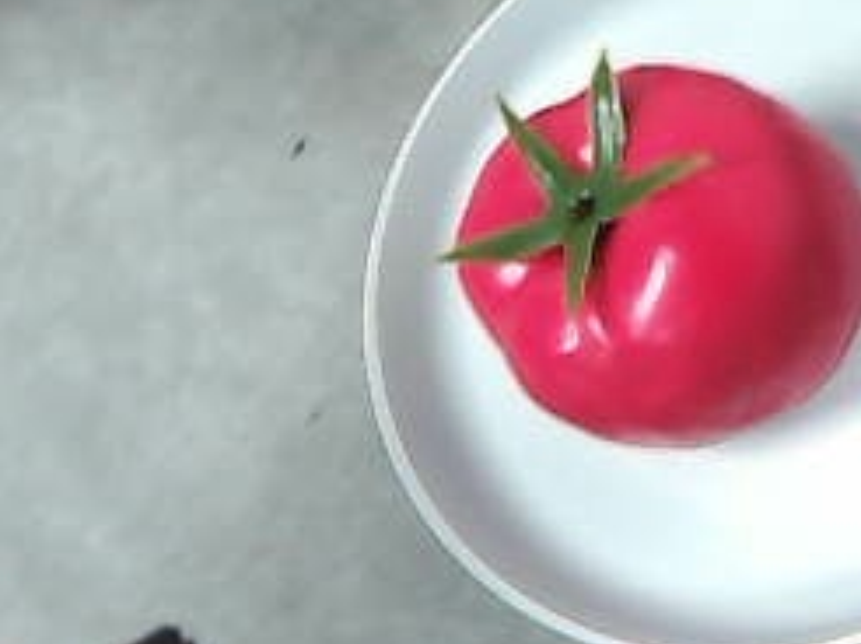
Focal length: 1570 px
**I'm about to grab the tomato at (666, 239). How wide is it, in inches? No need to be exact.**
3 in

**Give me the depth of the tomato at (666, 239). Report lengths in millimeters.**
291 mm

